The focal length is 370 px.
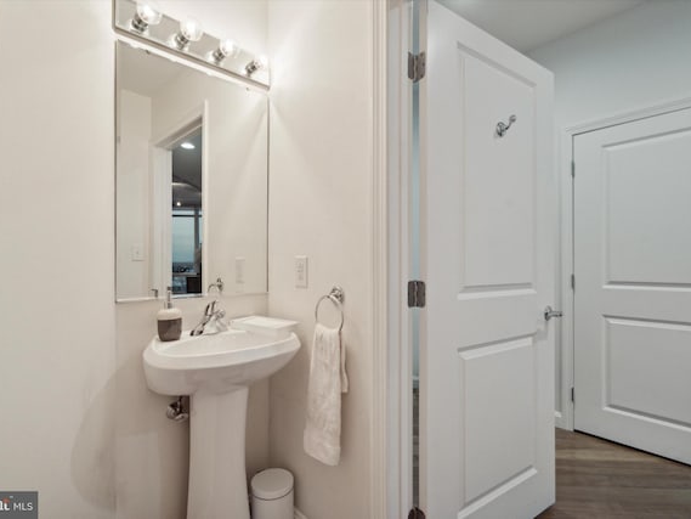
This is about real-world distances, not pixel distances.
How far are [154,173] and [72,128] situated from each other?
0.29 metres

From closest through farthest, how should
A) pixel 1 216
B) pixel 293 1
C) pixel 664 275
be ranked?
pixel 1 216 → pixel 293 1 → pixel 664 275

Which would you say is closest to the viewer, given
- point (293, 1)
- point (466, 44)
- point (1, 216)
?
point (1, 216)

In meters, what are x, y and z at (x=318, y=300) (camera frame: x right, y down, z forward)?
(-0.11, 0.17, 1.48)

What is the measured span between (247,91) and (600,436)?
2.95m

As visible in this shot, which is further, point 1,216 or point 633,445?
point 633,445

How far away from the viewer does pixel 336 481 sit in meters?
1.39

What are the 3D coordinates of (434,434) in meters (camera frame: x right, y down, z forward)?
(0.31, 0.61, 1.27)

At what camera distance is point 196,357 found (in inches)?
44.5

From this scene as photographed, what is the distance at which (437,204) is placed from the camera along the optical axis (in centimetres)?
128

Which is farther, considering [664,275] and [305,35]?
[664,275]

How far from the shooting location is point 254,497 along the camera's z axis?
4.91 ft

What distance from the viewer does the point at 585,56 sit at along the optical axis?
2439 millimetres

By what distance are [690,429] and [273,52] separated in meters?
3.00

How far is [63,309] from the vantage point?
1228 millimetres

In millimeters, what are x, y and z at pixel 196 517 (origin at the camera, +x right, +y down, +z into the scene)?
(-559, 964, 1370)

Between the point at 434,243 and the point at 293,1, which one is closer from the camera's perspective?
the point at 434,243

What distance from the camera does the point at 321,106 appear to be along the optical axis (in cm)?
148

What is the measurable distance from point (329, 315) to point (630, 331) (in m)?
2.01

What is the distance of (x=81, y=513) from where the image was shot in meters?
1.26

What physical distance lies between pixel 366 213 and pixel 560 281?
1956 millimetres

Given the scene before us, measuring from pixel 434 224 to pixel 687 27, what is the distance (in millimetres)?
2132

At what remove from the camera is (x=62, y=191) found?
1226 millimetres
